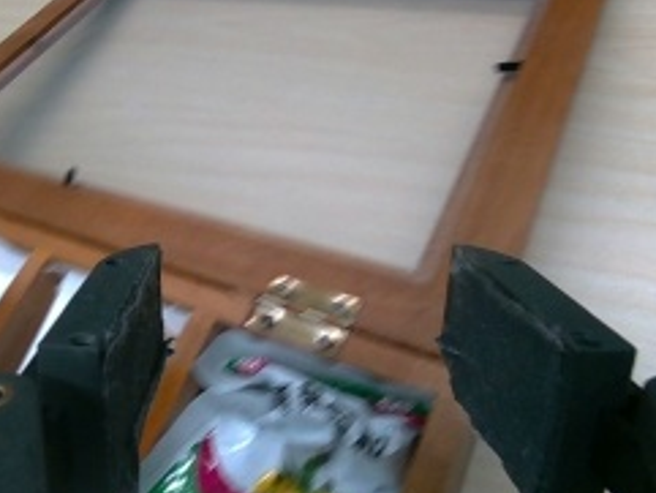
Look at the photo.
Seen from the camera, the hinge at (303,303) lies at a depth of 15 cm.
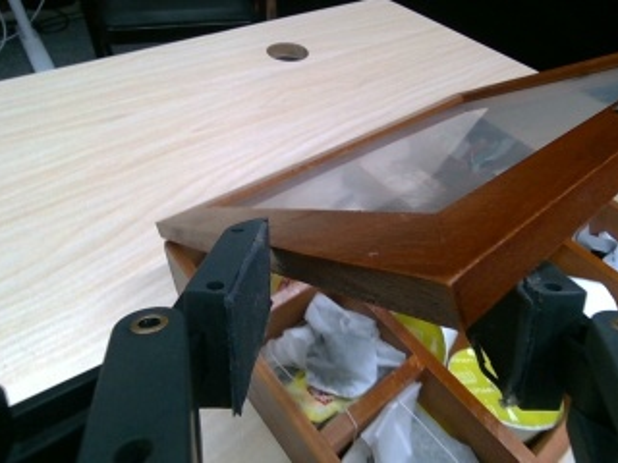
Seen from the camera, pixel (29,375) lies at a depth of 23 cm.
